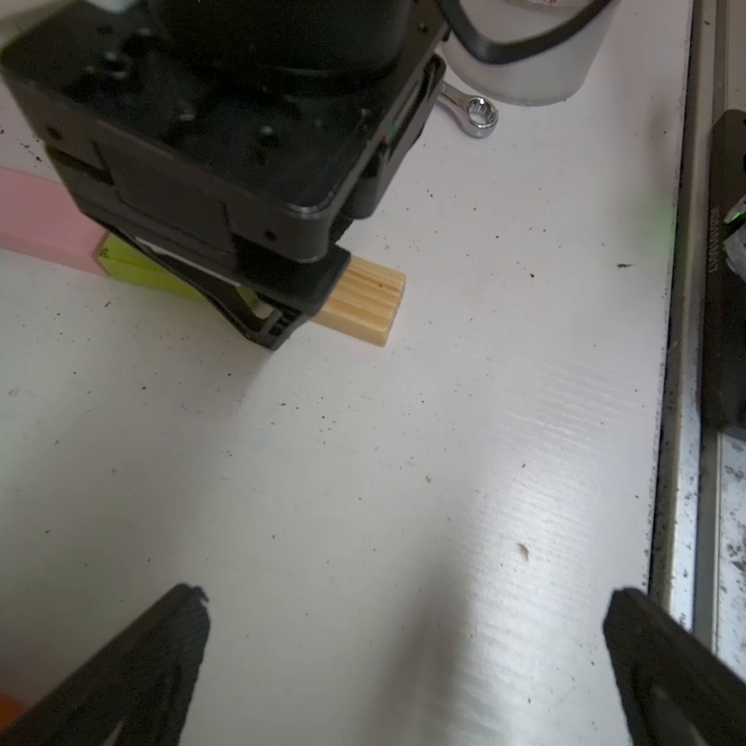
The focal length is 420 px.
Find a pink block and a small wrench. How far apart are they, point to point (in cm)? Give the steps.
Pink block: pixel (19, 213), depth ≈ 17.1 cm
Small wrench: pixel (470, 107), depth ≈ 23.2 cm
Offset across the image ≈ 21.0 cm
Depth offset = 23.2 − 17.1 = 6.1 cm
Distance = √(offset across the image² + depth offset²) = √(21.0² + 6.1²) = 21.9 cm
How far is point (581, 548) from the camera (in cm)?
16.1
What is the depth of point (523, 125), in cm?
24.0
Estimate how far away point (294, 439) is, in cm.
16.3
